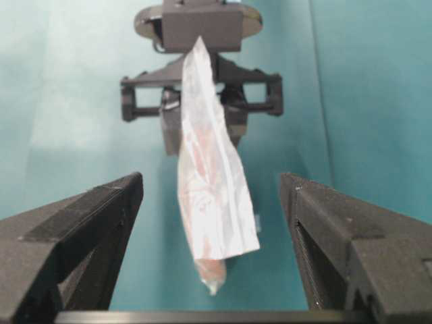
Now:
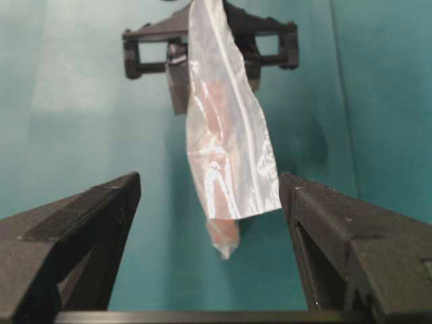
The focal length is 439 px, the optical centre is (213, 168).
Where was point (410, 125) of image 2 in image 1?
[388, 168]
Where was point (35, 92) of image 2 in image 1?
[34, 130]
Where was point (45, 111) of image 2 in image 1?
[44, 149]
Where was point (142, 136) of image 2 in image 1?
hidden
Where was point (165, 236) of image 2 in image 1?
[155, 272]
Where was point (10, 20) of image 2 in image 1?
[12, 59]
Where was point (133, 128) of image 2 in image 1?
[128, 167]
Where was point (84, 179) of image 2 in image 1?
hidden
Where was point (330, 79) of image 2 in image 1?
[314, 122]
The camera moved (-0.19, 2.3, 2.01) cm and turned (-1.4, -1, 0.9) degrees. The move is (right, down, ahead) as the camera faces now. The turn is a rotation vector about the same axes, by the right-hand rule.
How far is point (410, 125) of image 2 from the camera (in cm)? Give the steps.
Match in image 1: (388, 168)
Lens distortion: small
Without the rotation = (388, 168) rotated by (1.4, 1, -0.9) degrees = (397, 154)
Shift in y = 154 - 125 = 29 px
Pixels from centre = 154 - 168 = -14 px
Depth = (focal length * move down - pixels from centre * move ahead) / shift = (439 * 2.3 - (-14) * 2.01) / 29 = (1009.7 - (-28.14)) / 29 = 1037.84 / 29 = 35.8 cm
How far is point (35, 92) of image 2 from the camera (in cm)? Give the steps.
Match in image 1: (34, 130)
Lens distortion: small
Without the rotation = (34, 130) rotated by (1.4, 1, -0.9) degrees = (42, 122)
Shift in y = 122 - 92 = 30 px
Pixels from centre = 122 - 168 = -46 px
Depth = (focal length * move down - pixels from centre * move ahead) / shift = (439 * 2.3 - (-46) * 2.01) / 30 = (1009.7 - (-92.46)) / 30 = 1102.16 / 30 = 36.7 cm
